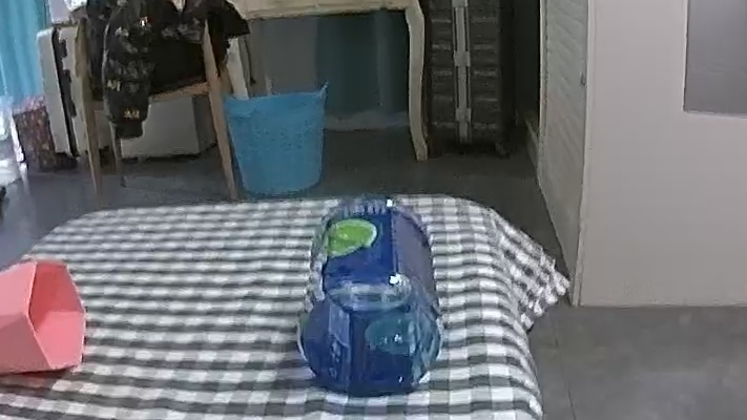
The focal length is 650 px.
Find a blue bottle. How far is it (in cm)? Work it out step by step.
Position in the image: (372, 303)
Edge pixels: (308, 297), (437, 297)
Size in pixels = 437 - 308 = 129 px
Physical size: about 5.9 cm
Depth = focal length * physical size / size in pixels = 650 * 5.9 / 129 = 29.7 cm
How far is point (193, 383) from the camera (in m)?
0.34
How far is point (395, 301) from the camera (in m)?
0.29
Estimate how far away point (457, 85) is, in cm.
226.7
